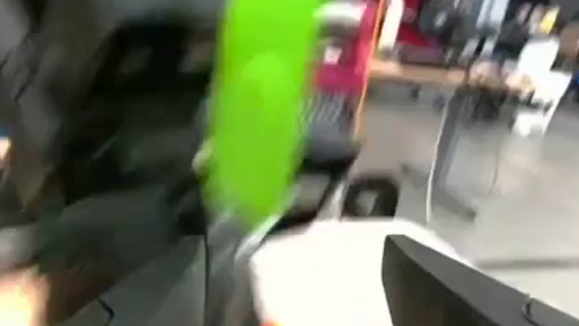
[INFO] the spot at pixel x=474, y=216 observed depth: 3.0 m.
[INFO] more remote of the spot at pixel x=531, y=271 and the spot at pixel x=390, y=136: The spot at pixel x=390, y=136.
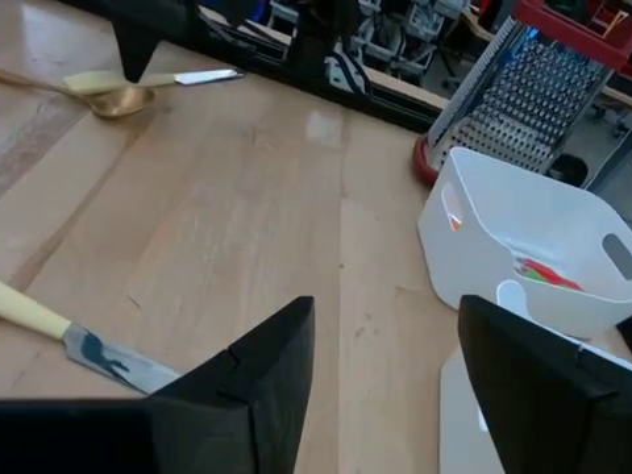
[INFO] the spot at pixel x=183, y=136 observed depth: 0.4 m.
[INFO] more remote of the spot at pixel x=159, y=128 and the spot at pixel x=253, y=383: The spot at pixel x=159, y=128.
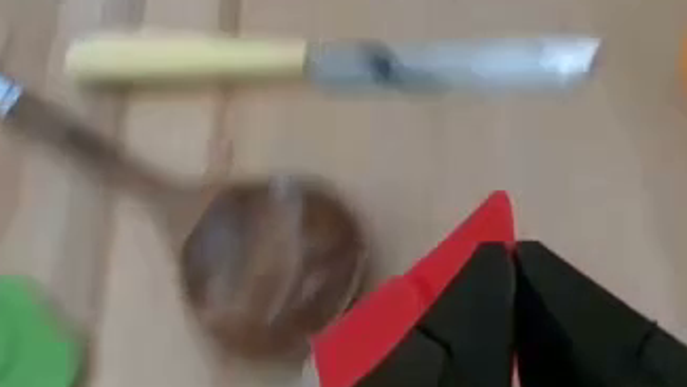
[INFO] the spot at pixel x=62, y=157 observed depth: 0.3 m.
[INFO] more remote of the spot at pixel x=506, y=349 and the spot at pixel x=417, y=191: The spot at pixel x=417, y=191.
